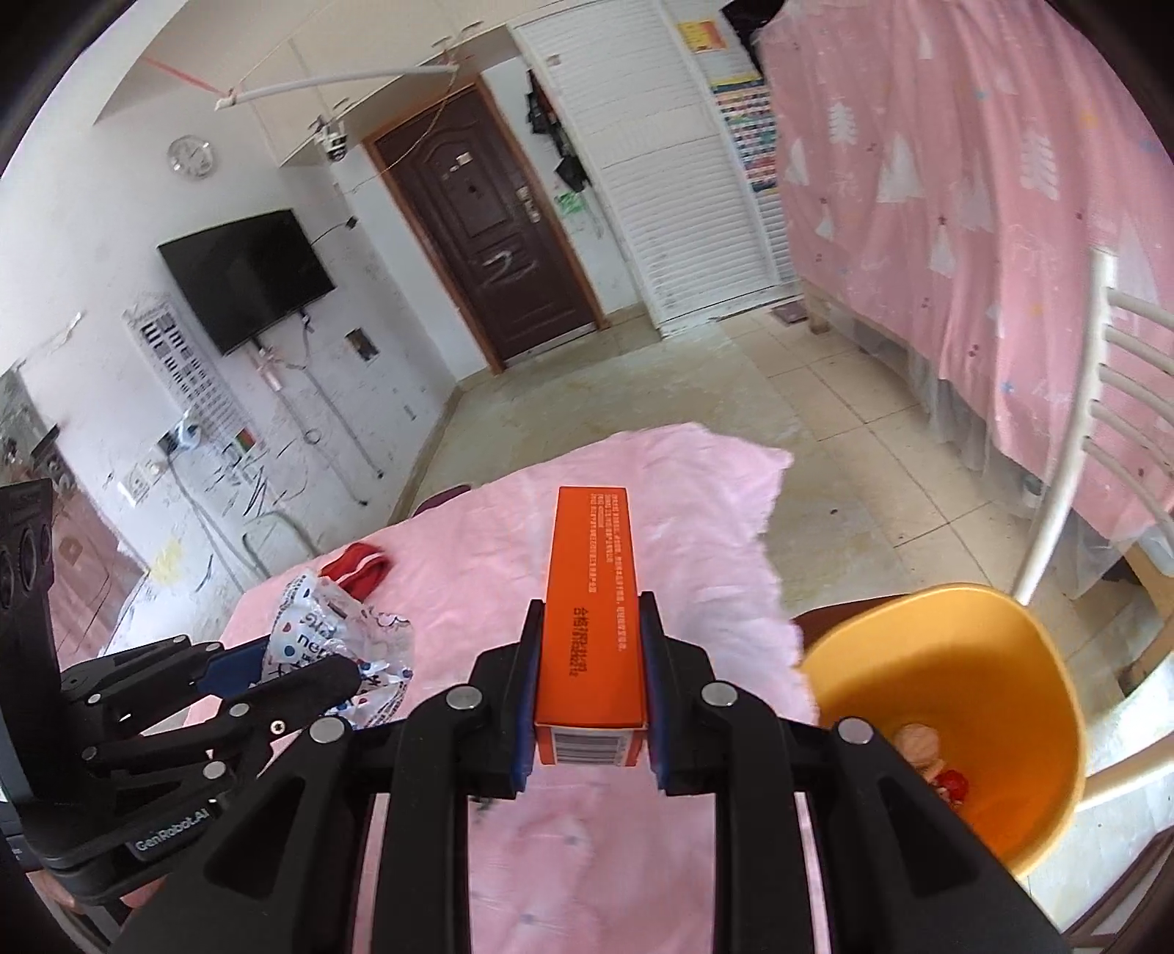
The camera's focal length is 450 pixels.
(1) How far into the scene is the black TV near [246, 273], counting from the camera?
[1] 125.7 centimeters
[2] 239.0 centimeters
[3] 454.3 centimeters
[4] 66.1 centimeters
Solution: [1] 125.7 centimeters
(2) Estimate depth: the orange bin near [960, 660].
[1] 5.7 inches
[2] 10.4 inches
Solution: [2] 10.4 inches
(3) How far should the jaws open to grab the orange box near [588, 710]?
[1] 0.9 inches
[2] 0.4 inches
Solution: [1] 0.9 inches
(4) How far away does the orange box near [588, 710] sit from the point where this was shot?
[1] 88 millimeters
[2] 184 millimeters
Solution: [1] 88 millimeters
